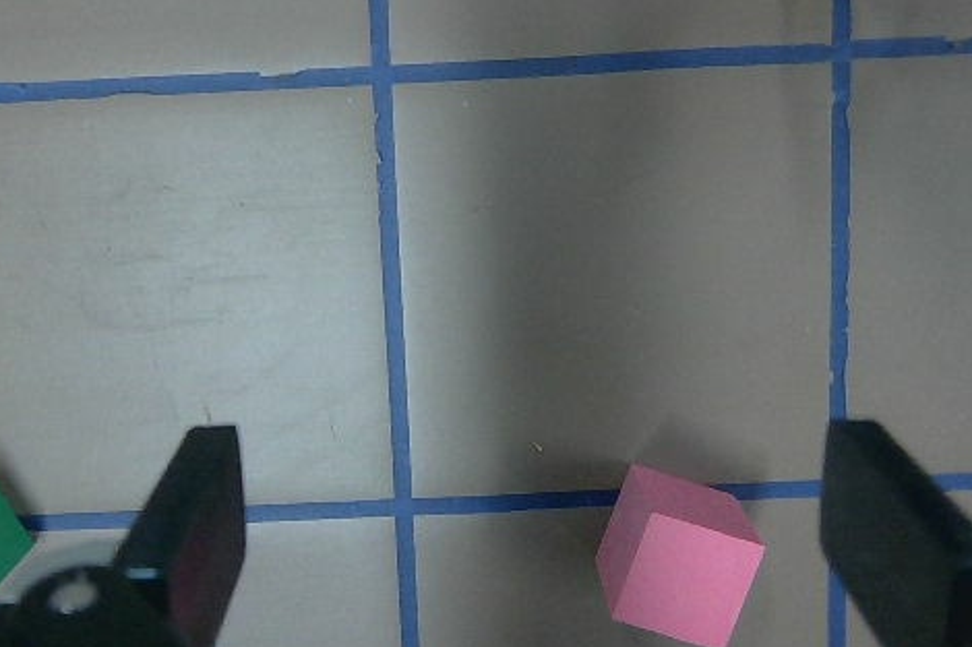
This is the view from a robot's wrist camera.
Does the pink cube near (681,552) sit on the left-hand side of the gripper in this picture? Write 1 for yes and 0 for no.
0
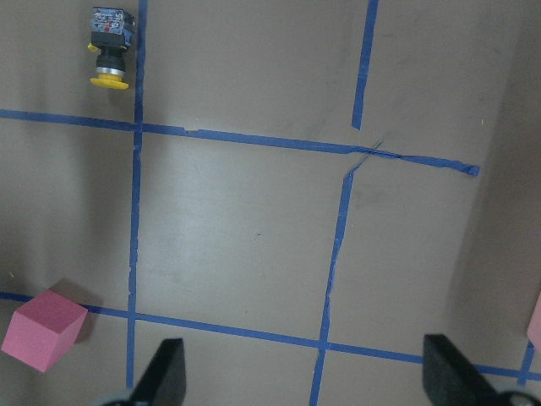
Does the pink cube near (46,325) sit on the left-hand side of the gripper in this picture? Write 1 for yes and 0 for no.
1
